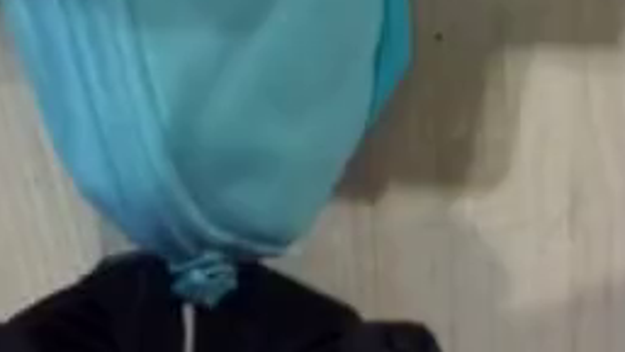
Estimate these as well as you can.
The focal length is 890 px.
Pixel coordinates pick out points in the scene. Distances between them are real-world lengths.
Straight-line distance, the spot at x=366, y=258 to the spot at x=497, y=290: 4 centimetres.
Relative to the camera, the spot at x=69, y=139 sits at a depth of 17 centimetres.
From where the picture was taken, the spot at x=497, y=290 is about 25 centimetres away.
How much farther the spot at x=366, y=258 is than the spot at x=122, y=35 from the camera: 8 centimetres.
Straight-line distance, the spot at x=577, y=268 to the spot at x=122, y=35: 14 centimetres.
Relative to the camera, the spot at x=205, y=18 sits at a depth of 17 centimetres.
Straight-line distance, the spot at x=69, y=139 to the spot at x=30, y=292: 10 centimetres.
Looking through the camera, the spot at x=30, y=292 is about 25 centimetres away.
